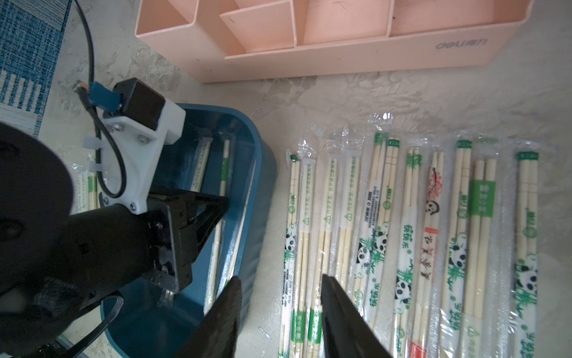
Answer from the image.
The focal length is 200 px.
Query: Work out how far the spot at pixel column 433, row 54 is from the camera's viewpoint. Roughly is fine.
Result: Looks like 17 cm.
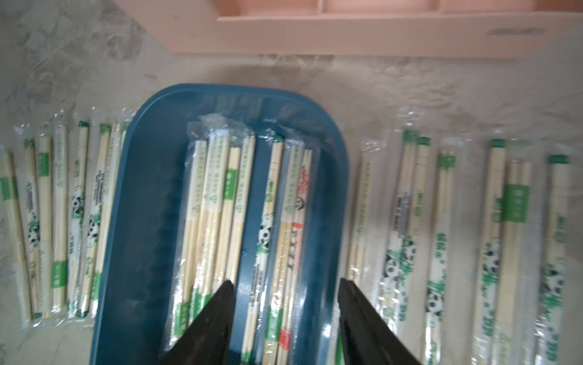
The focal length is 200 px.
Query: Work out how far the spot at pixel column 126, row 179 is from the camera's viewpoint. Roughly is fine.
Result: Looks like 16 cm.
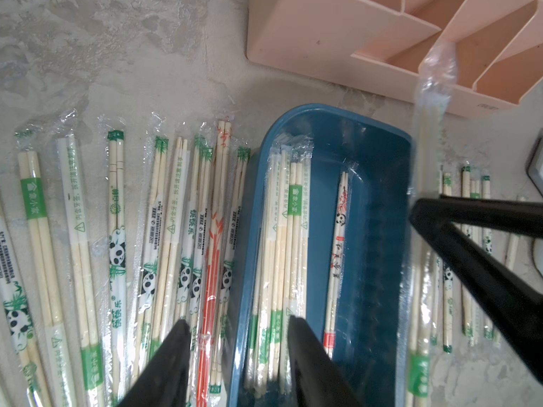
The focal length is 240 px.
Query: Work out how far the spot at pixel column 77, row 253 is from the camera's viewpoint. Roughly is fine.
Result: Looks like 16 cm.
